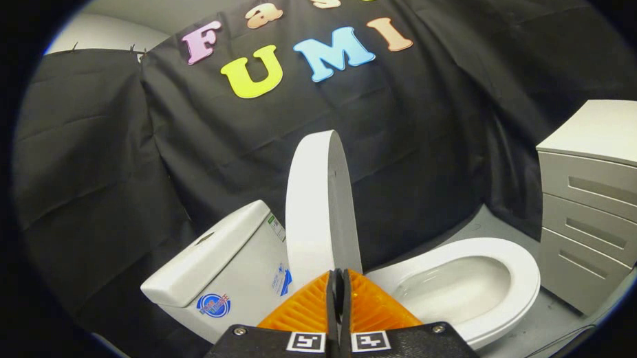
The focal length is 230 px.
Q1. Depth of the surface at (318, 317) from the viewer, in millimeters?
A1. 88 millimeters

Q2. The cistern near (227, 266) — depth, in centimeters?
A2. 29.4 centimeters

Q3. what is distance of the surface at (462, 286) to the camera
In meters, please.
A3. 0.360 meters

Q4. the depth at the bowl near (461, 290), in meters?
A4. 0.355 meters

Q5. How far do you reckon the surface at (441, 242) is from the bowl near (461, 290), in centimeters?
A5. 72.2 centimeters

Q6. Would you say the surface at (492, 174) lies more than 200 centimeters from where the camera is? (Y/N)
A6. N

